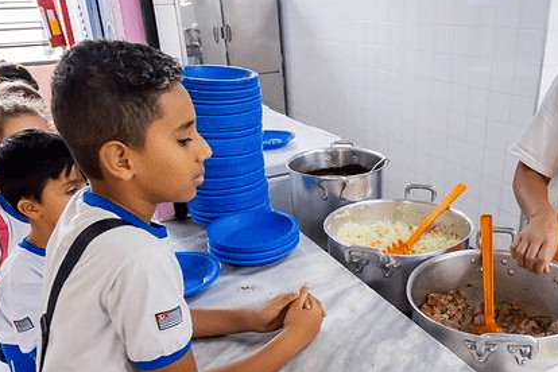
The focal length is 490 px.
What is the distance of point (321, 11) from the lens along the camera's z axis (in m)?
4.86

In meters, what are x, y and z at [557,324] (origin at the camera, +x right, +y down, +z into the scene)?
(0.72, 0.36, 1.14)

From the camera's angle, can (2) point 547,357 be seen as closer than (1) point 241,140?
Yes

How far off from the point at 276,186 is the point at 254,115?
601 millimetres

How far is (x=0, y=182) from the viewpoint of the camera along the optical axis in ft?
4.98

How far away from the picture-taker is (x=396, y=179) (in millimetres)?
4007

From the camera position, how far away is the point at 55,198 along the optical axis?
1521mm

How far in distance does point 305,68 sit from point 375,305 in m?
4.42

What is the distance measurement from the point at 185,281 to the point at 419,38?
8.99 feet

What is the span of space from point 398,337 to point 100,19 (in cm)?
311

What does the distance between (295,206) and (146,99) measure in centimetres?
101

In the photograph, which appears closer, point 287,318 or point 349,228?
point 287,318

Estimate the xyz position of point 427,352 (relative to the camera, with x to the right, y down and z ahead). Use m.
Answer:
(0.34, 0.38, 1.05)

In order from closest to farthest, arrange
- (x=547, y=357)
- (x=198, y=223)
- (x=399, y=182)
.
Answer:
(x=547, y=357), (x=198, y=223), (x=399, y=182)

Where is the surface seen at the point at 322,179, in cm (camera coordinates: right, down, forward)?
(16, -2, 174)

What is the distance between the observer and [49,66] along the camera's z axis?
7504 mm

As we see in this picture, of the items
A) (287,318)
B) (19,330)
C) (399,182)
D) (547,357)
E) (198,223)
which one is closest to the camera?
(547,357)

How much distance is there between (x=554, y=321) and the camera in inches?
47.6

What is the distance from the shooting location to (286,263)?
5.14 ft

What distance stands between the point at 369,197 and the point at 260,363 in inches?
38.6

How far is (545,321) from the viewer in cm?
124

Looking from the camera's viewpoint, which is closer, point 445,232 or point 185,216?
point 445,232

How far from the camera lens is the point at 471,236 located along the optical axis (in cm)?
144
